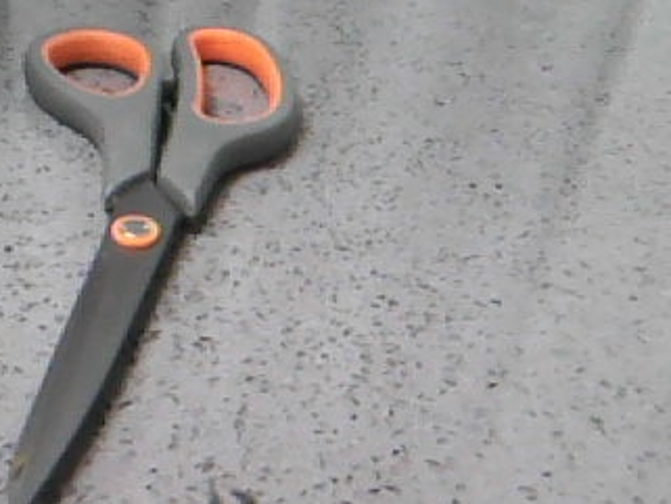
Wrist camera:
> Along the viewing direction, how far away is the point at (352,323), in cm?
Maybe 21.2 cm.
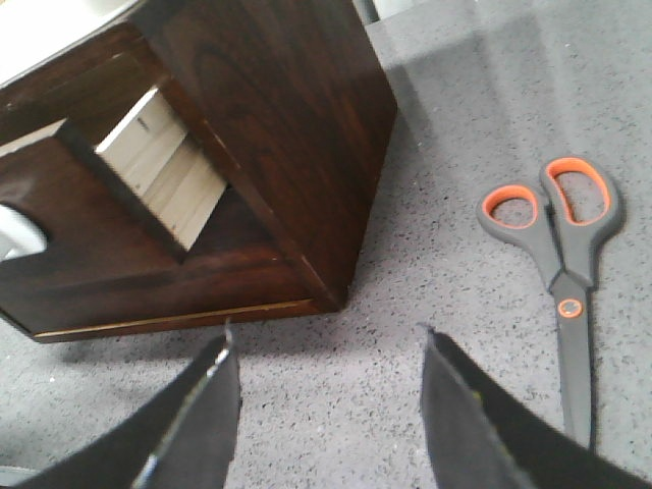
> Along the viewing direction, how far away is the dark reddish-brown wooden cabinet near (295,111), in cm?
Maybe 28.8 cm.
